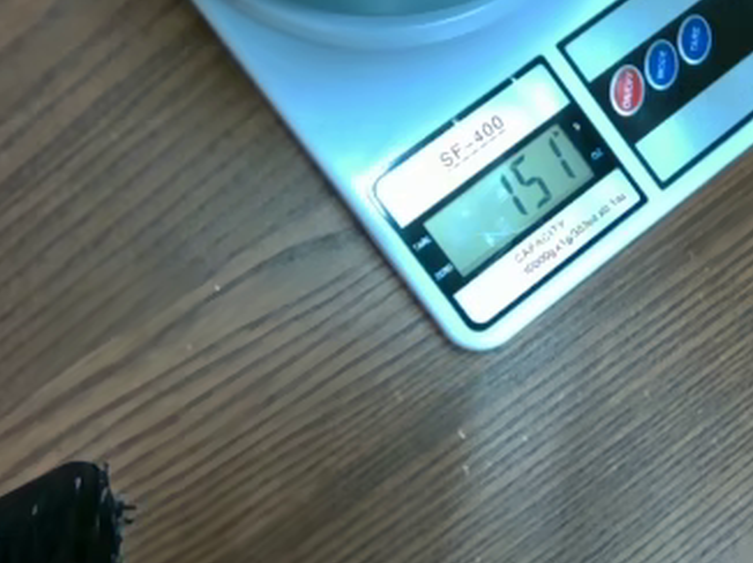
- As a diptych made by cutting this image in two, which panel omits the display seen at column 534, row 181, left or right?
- left
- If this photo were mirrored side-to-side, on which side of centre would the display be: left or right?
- left
